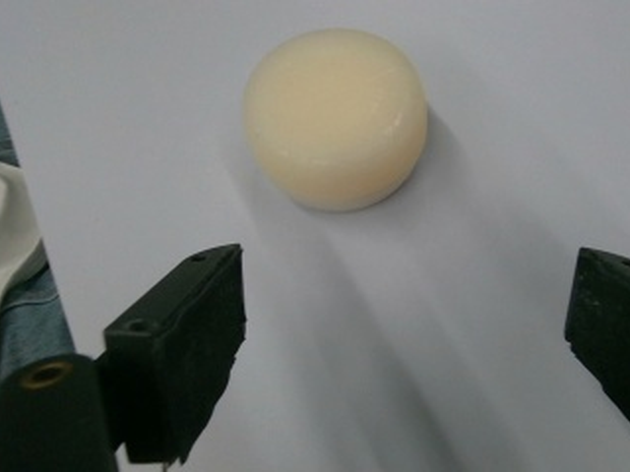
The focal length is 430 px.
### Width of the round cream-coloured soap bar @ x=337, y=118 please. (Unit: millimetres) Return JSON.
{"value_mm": 62}

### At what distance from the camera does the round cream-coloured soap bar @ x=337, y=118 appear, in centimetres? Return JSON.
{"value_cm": 13.7}

